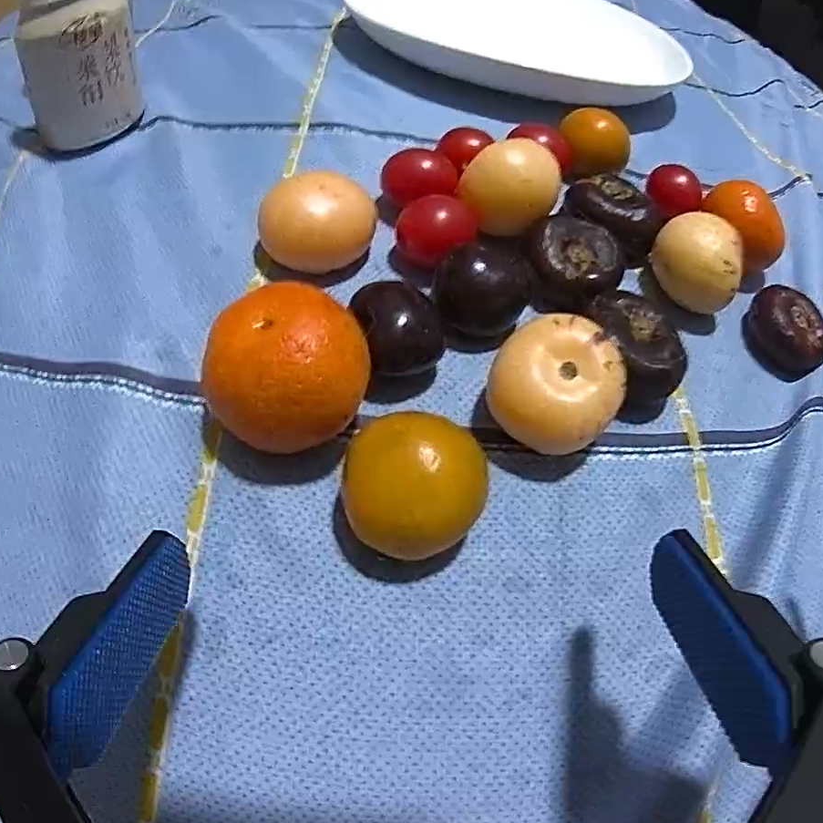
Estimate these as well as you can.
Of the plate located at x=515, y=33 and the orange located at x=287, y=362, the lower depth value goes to the orange.
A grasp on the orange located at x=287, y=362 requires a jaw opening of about 4.5 centimeters.
